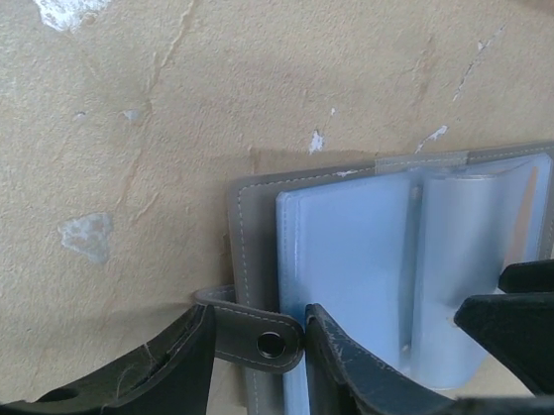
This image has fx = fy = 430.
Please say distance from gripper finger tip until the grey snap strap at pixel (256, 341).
10mm
